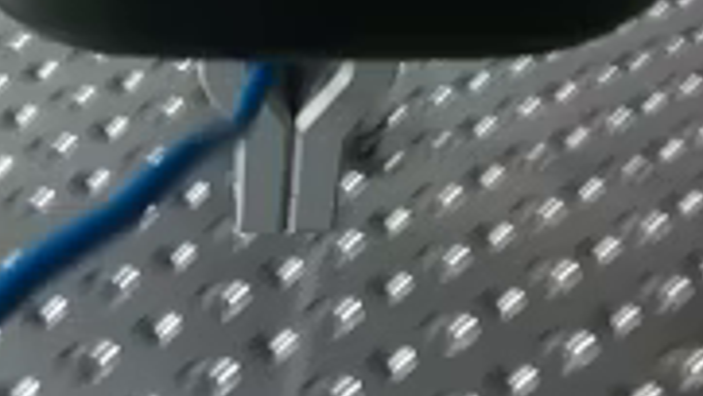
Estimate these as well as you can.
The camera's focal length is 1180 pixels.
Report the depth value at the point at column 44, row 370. 18.8 cm
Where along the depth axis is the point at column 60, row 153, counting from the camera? 23.8 cm
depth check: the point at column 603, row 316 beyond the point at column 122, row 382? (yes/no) yes
